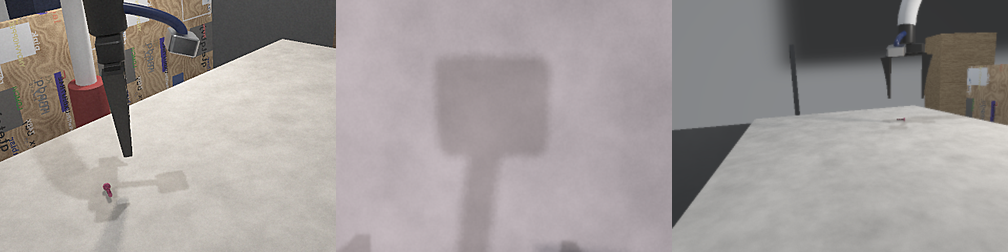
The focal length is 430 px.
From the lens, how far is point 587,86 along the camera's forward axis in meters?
0.201

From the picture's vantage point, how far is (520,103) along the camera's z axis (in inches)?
7.94

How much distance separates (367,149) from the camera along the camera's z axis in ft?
0.665

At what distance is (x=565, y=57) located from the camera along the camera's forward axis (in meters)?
0.199

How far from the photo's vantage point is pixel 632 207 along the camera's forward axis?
0.694 ft

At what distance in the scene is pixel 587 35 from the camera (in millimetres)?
198
